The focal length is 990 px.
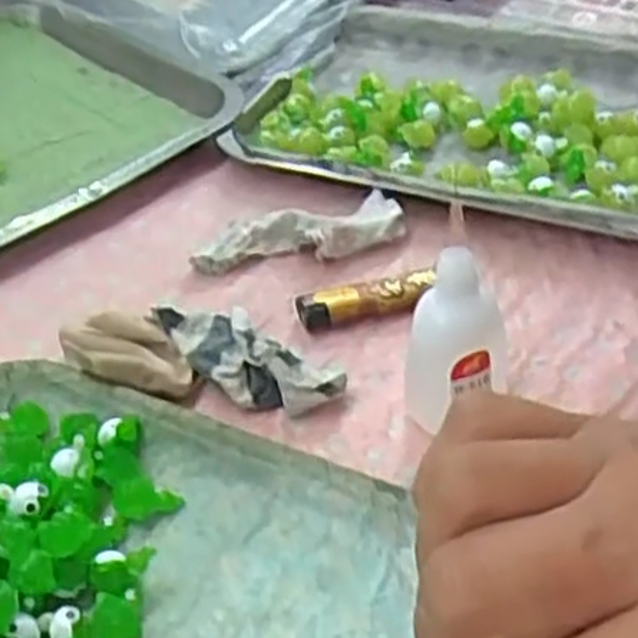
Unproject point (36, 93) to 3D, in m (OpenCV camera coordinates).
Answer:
(-0.185, -0.148, 0.638)

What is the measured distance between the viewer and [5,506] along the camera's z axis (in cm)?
37.6

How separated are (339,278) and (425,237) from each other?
0.176 feet

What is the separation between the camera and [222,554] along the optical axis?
1.225ft

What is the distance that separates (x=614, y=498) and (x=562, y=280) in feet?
1.00

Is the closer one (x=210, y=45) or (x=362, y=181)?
(x=362, y=181)

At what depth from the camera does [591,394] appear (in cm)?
44.0

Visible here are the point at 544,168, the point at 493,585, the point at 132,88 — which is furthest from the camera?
the point at 132,88

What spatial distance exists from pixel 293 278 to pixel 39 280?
0.13m

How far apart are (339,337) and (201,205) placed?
0.13 metres

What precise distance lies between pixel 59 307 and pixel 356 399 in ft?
0.53

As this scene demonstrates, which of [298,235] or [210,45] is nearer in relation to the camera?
[298,235]

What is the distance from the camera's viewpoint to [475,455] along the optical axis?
0.694ft

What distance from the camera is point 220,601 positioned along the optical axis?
0.36m

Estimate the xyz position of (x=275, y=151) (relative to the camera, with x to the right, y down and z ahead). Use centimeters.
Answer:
(-2.5, -9.6, 56.4)

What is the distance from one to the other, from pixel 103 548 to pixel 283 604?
0.227 feet

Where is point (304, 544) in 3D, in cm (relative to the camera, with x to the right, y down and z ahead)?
(-0.6, 8.5, 37.8)

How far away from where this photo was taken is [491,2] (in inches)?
28.59

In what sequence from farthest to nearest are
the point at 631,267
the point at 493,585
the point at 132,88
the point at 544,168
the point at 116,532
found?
the point at 132,88 > the point at 544,168 > the point at 631,267 > the point at 116,532 > the point at 493,585

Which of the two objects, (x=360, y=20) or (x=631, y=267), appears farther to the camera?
(x=360, y=20)

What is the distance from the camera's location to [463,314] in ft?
1.29

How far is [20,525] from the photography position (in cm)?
35.8

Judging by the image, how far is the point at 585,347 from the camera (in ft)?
1.51
